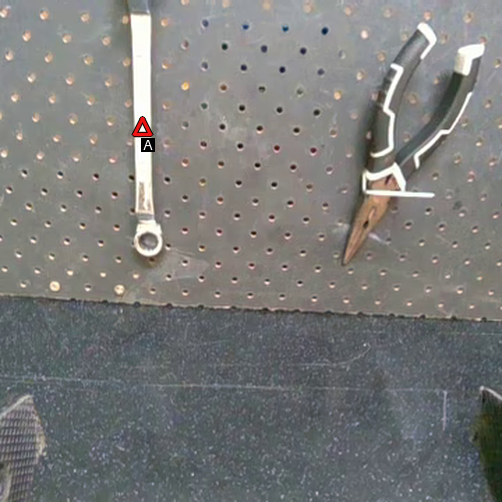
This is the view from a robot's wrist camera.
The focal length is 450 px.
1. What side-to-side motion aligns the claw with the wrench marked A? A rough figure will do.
Left: 0.09 meters
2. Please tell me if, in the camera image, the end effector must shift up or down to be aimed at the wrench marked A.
Up
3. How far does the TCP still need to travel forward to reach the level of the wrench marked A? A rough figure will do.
0.24 meters
